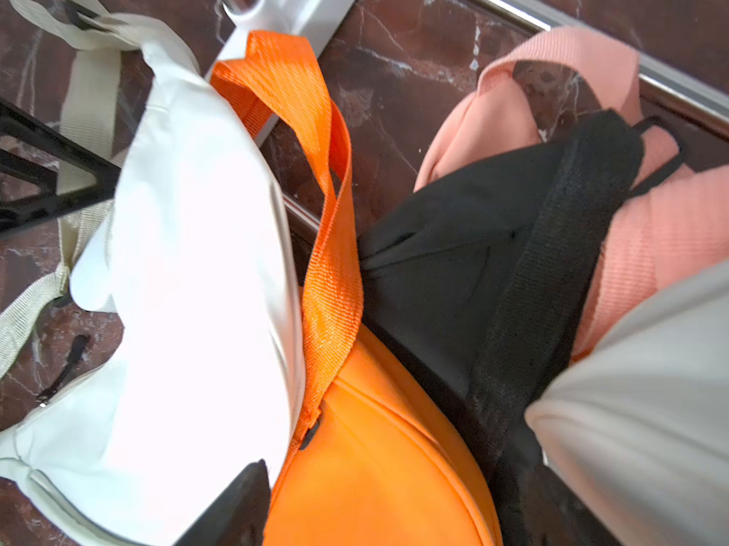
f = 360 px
### Is the cream crescent bag at (190,281) left or right of the gripper, and by how much in inches? Number only. Count right as positive.
-3.7

### In the wrist-mounted camera's picture, how far above or below the tool's aim does the black bag at (476,226) appear in inches? Number only. Positive means up.
1.5

### Robot, is the orange bag at (380,505) under 5.2 inches from your finger tips?
yes

### State the lateral offset of the black bag at (476,226) with respect to the gripper tips. In inches, please. Number only. Count right as positive.
1.2

### i need the depth for the cream crescent bag at (190,281)
In inches, please. Number only.
6.6

### Along the direction of approach, how far does the black bag at (476,226) lie ahead of the tips in inches? Number only.
2.8

